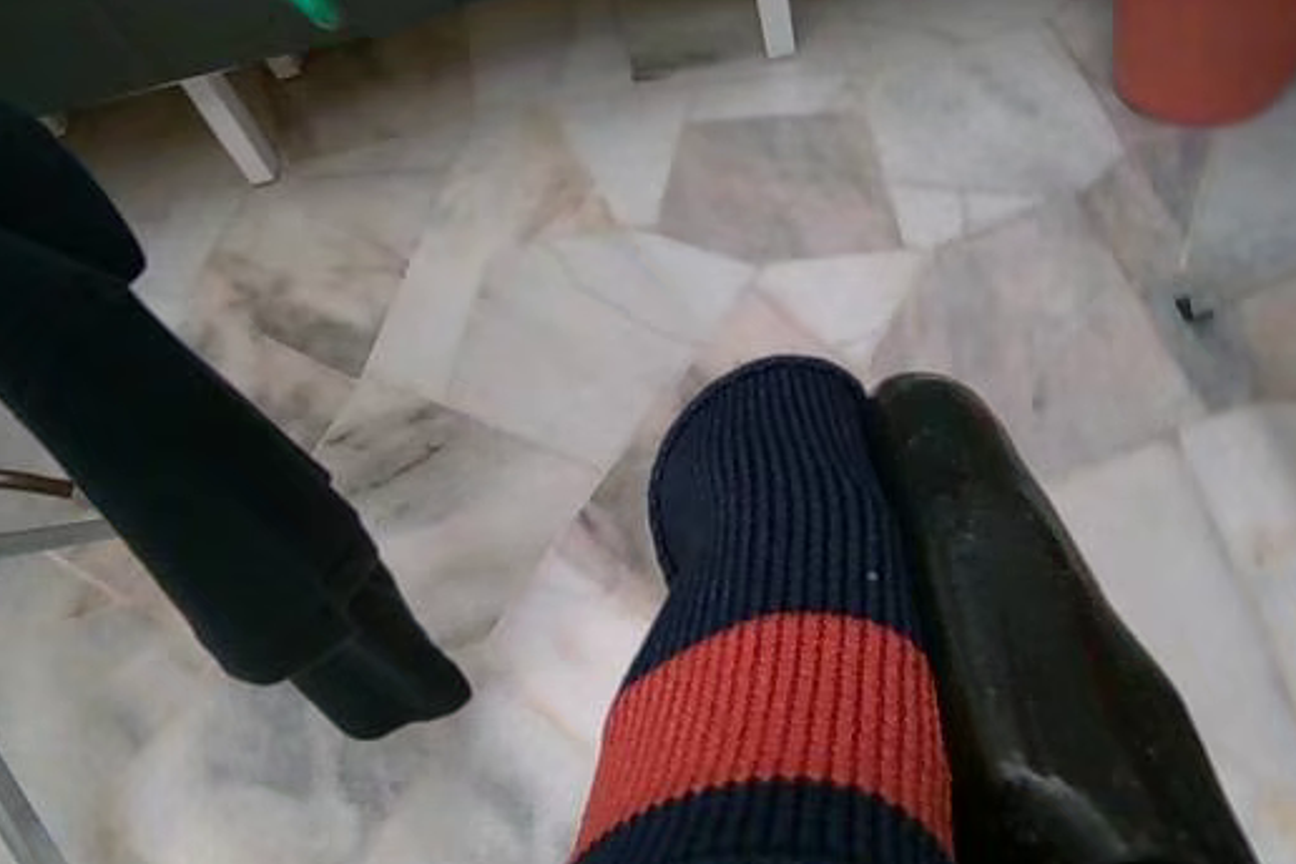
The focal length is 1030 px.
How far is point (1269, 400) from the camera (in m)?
0.93
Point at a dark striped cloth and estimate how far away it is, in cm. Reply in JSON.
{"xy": [774, 561], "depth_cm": 6.5}
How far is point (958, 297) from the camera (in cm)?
106.2
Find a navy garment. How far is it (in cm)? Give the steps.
Location: (21, 249)
Edges: (75, 481), (208, 366)
Span in pixels = sqrt((208 - 75)^2 + (481 - 366)^2) = 176 px
Physical span ≈ 7.6 cm
Depth = focal length * physical span / span in pixels = 1030 * 7.6 / 176 = 44.5 cm
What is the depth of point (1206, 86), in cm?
106.9
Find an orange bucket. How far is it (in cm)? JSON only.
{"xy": [1216, 21], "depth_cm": 99.4}
